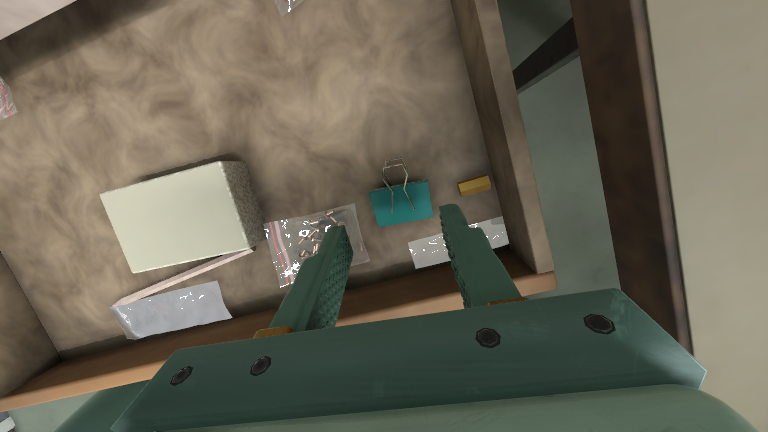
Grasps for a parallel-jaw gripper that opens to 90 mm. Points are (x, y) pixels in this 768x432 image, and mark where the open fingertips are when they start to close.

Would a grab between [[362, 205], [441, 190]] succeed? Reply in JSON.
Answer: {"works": true}

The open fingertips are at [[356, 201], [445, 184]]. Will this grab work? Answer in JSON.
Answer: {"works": true}

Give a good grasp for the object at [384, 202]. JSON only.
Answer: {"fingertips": [[358, 207], [445, 191]]}

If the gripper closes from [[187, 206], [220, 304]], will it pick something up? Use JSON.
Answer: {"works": false, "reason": "finger_hits_object"}

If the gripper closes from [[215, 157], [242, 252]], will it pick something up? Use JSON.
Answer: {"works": true}

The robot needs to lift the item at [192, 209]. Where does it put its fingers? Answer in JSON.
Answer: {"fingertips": [[179, 160], [217, 264]]}

